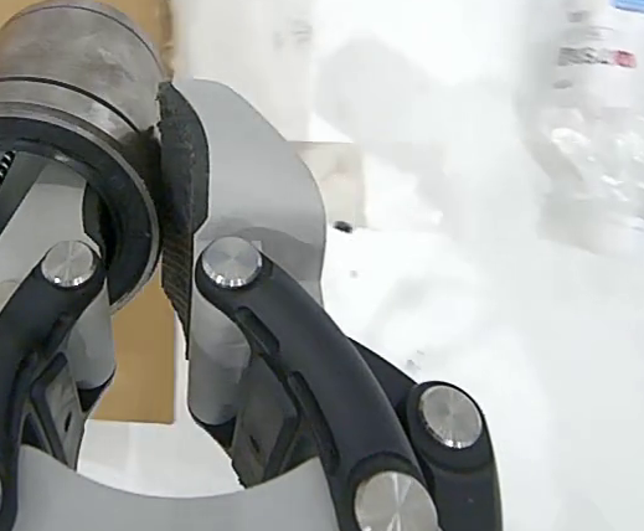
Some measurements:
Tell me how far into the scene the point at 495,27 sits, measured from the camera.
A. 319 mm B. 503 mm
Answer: A
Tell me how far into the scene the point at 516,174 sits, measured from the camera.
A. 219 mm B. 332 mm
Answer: B
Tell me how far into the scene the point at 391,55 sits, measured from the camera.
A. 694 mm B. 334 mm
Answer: B
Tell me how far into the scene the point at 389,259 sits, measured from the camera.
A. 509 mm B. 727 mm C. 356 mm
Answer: C
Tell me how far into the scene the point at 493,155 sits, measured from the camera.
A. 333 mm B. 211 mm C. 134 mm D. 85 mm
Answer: A
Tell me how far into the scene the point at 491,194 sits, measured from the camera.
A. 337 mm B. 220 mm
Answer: A
